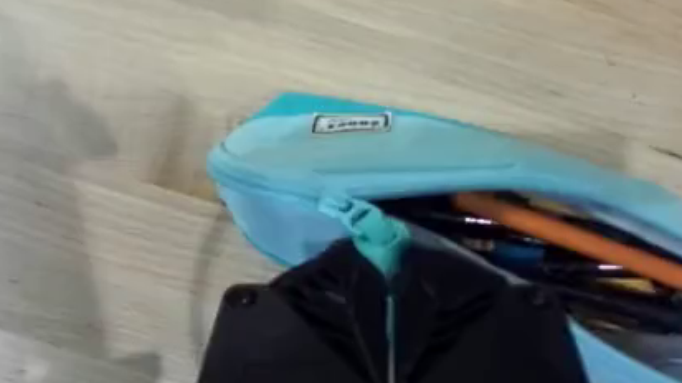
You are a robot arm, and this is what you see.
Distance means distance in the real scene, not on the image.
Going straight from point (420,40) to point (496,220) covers 10.4 cm.
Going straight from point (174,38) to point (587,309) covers 23.4 cm.
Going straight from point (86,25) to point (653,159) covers 28.8 cm.
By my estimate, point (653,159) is 29.1 cm from the camera.
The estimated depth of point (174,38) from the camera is 30.7 cm.
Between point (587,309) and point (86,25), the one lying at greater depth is point (86,25).
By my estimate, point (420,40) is 30.0 cm from the camera.
